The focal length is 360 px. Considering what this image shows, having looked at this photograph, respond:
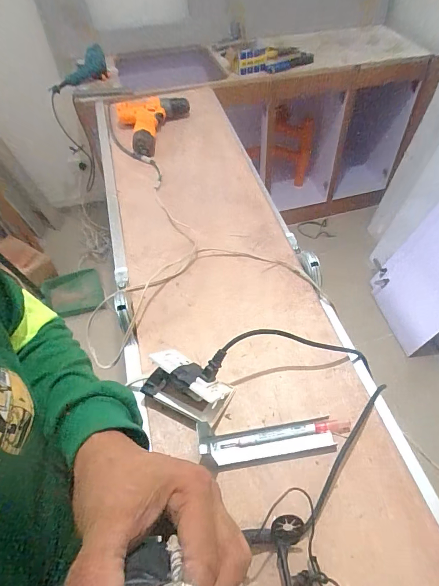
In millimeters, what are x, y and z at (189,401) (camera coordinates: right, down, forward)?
(-40, 151, 488)

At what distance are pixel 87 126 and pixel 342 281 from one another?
135.2 cm

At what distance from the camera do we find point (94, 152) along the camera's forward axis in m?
1.550

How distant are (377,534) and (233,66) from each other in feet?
5.049

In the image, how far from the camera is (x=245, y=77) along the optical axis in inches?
57.53

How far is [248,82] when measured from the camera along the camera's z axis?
1.489m

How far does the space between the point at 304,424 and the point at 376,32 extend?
5.883ft

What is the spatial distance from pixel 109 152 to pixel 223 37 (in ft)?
2.989

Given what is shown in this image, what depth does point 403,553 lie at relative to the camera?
36.2 cm

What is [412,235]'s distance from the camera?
1527mm

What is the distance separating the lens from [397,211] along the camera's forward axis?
1.707m

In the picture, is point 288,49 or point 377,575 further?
point 288,49

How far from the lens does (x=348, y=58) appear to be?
58.54 inches

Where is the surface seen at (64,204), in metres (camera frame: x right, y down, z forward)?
(-0.844, -0.479, 2.060)

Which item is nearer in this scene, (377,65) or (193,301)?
(193,301)

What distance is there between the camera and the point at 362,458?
0.428 metres

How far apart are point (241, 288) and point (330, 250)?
144.8cm

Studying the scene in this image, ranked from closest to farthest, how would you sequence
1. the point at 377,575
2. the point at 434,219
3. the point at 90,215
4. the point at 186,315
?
the point at 377,575 → the point at 186,315 → the point at 434,219 → the point at 90,215

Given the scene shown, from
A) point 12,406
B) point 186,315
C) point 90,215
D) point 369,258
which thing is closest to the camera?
point 12,406

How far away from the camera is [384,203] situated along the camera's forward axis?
71.71 inches

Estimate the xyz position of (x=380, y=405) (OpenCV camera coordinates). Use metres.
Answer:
(0.229, 0.160, 0.481)

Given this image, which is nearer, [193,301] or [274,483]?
[274,483]

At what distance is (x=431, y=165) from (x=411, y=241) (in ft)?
1.117
